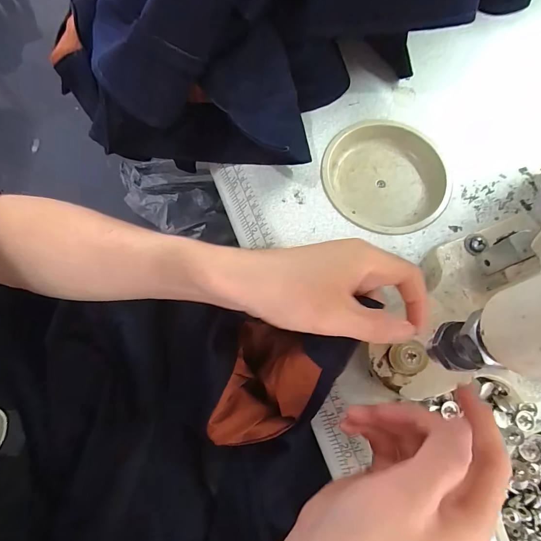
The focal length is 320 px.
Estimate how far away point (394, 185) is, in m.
0.301
